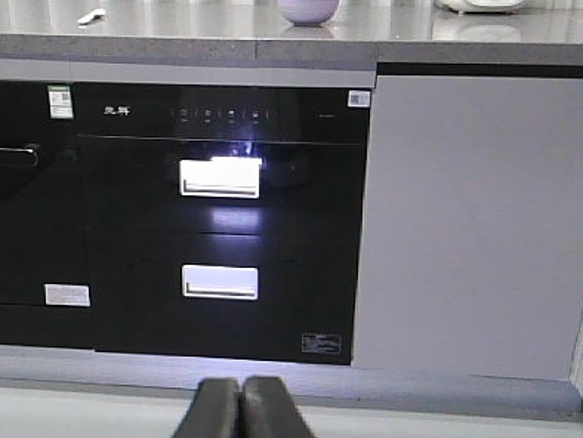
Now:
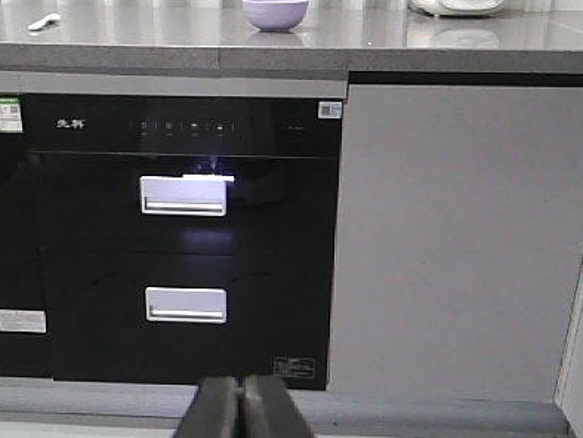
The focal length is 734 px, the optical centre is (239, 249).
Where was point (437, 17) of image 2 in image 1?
[461, 13]
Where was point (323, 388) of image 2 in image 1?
[348, 363]
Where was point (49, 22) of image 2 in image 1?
[96, 17]
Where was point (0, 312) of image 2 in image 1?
[47, 287]
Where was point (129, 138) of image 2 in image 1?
[171, 124]
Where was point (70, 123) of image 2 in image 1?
[116, 110]
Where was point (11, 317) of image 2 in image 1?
[57, 291]
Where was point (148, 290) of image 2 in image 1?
[185, 268]
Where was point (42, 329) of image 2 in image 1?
[85, 302]
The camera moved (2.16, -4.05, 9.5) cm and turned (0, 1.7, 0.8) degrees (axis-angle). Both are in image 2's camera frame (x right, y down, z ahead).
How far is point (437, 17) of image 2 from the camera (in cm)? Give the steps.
Same point in image 1: (461, 13)
Lens distortion: small
Without the rotation = (461, 13) rotated by (0, -1.7, -0.8) degrees = (434, 12)
Parallax in y = 12 - 17 = -5 px, too small to triangulate
Depth by eye: about 166.3 cm
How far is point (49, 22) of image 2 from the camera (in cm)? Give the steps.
Same point in image 1: (96, 17)
Lens distortion: small
Without the rotation = (96, 17) rotated by (0, -1.7, -0.8) degrees = (70, 18)
Parallax in x = 70 - 49 = 21 px
Pixels from centre = 70 - 239 = -169 px
Depth = (focal length * move right - pixels from centre * move ahead) / parallax = (734 * 2.16 - (-169) * 9.5) / 21 = (1585.44 - (-1605.5)) / 21 = 3190.94 / 21 = 151.9 cm
